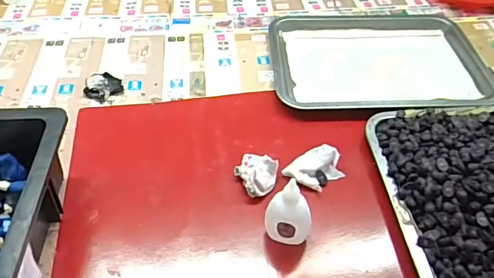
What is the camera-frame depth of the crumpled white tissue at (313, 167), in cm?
51.1
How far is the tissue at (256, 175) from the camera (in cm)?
50.1
